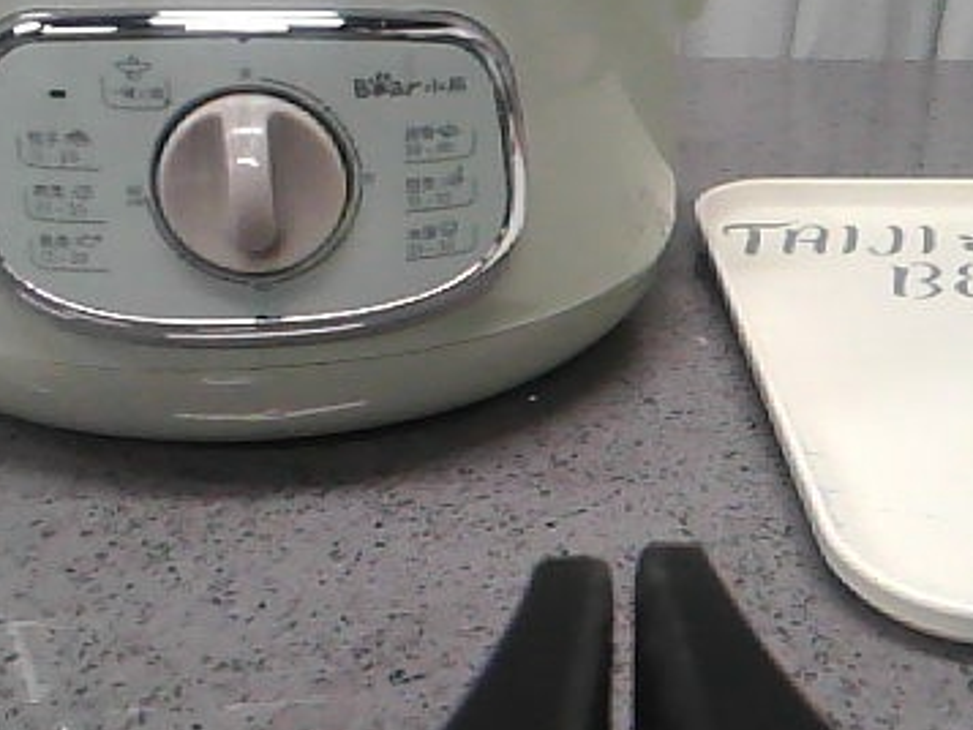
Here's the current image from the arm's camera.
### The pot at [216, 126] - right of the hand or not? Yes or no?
no

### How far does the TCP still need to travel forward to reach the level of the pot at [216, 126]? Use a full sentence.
Only counting the approach direction, the pot at [216, 126] is forward of the fingertip plane by 0.177 m.

